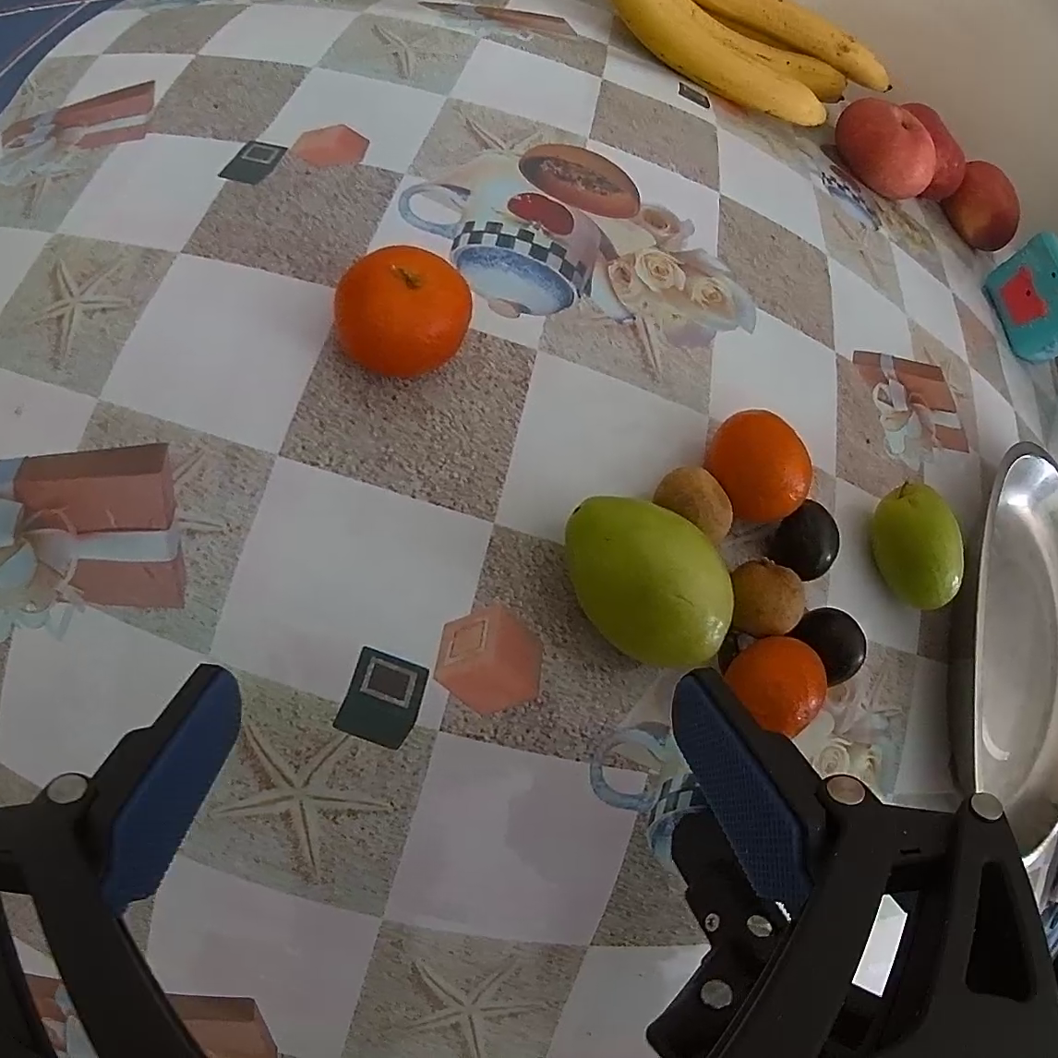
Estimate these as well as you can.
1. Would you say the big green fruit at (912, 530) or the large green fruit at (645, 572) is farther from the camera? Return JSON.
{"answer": "big green fruit"}
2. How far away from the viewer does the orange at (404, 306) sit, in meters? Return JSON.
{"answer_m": 0.143}
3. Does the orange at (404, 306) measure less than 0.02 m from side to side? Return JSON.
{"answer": false}
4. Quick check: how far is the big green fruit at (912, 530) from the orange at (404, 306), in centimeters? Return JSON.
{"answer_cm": 19.1}
